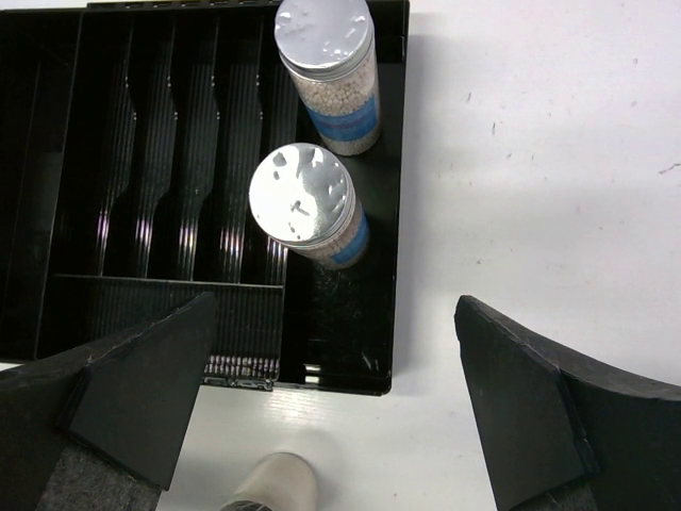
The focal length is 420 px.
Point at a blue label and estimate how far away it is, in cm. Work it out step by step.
Location: (344, 128)
Endpoints: (316, 126), (377, 115)
Size in pixels = √((377 - 316)² + (126 - 115)²) = 62 px
True size ≈ 4.8 cm
Depth = focal length · true size / size in pixels = 420 · 4.8 / 62 = 32.5 cm
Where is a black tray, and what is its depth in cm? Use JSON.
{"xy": [145, 109], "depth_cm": 40.1}
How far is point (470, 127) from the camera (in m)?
0.377
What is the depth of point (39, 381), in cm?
7.1
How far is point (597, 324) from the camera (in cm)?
34.6
